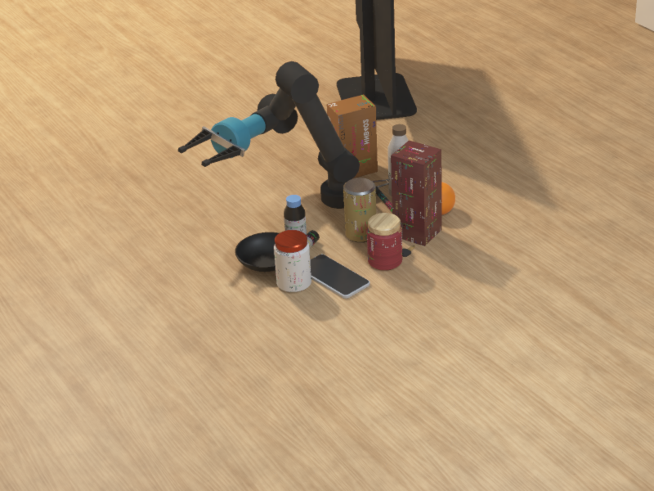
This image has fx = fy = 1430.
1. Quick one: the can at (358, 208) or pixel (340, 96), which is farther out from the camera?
Seen from the camera, of pixel (340, 96) and the can at (358, 208) the further one is pixel (340, 96).
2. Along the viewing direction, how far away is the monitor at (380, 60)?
The monitor at (380, 60) appears at a camera distance of 3.31 m.
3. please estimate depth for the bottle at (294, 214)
The depth of the bottle at (294, 214) is 2.92 m.
